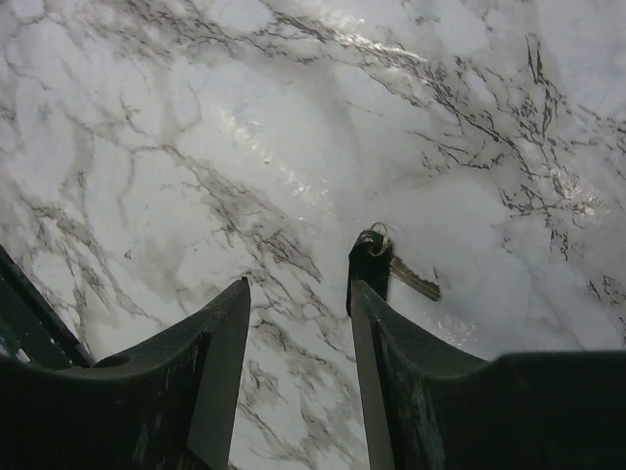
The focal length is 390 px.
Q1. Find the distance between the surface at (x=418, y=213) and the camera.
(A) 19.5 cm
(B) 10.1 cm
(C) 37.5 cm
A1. A

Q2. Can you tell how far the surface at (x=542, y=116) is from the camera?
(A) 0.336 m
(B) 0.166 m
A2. B

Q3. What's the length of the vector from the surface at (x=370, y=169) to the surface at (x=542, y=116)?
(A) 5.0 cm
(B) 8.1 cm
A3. B

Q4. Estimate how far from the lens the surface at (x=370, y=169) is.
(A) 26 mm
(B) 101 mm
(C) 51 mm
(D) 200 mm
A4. D

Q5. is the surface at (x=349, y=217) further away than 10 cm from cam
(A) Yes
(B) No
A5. A

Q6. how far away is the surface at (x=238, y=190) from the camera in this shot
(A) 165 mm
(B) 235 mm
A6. B

